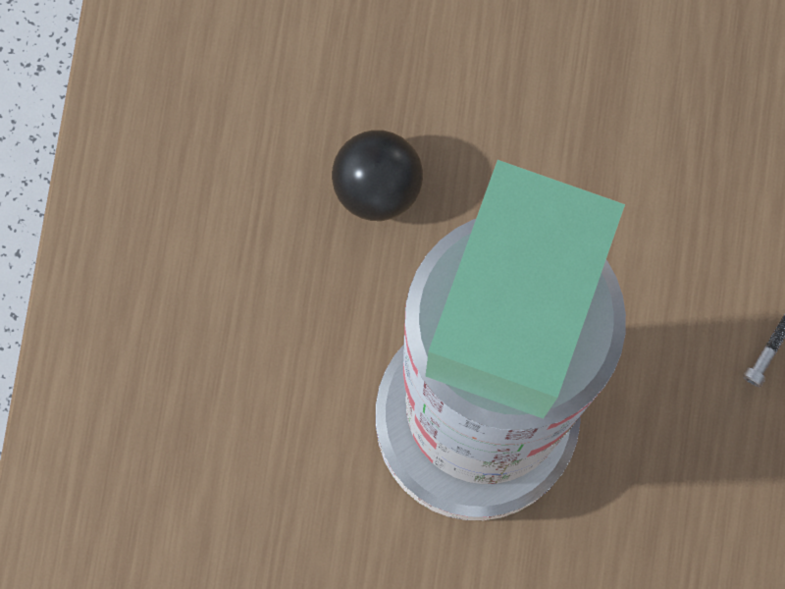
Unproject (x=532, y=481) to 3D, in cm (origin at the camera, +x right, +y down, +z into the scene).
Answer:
(5.7, 7.7, 85.1)

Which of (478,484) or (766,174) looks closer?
(478,484)

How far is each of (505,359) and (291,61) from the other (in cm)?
38.5

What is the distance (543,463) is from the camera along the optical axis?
852 millimetres

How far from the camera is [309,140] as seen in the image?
91.0cm

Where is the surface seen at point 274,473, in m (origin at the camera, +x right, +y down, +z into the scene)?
(-0.051, 0.077, 0.886)

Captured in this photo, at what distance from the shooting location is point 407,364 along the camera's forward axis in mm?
656

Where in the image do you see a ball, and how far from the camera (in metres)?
(377, 175), 0.868 metres

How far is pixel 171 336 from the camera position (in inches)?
35.27

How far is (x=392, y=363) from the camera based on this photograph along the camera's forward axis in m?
0.862

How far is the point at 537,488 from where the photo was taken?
33.50 inches

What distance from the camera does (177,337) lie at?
0.896m

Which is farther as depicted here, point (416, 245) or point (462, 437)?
point (416, 245)

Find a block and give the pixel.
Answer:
(523,290)

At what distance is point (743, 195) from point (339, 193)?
0.178 meters

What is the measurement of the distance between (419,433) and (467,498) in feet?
0.204

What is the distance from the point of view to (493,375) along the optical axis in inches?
22.01

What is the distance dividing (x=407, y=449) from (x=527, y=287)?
30.0 cm
